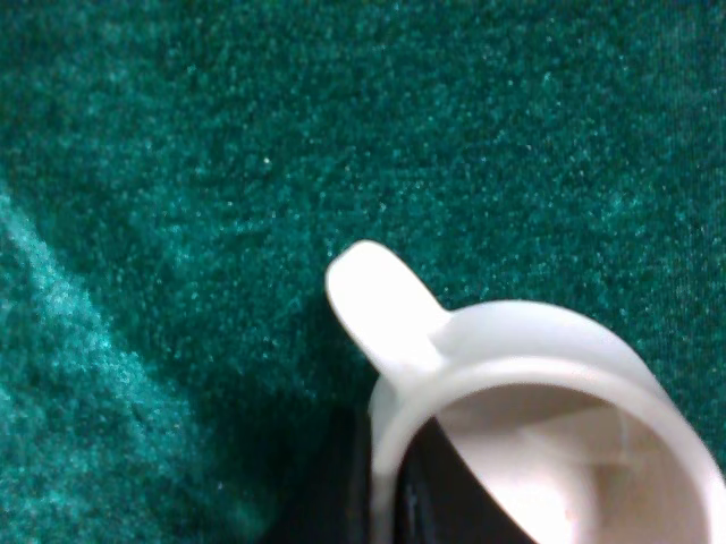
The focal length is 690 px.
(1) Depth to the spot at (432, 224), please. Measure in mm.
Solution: 136 millimetres
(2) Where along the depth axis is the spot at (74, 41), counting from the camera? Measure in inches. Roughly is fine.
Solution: 5 inches
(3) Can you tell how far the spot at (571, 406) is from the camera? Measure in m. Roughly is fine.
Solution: 0.13 metres
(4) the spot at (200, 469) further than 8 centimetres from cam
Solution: yep
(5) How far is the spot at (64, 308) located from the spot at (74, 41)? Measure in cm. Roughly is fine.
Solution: 5 centimetres
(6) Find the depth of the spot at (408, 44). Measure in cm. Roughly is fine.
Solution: 13 centimetres
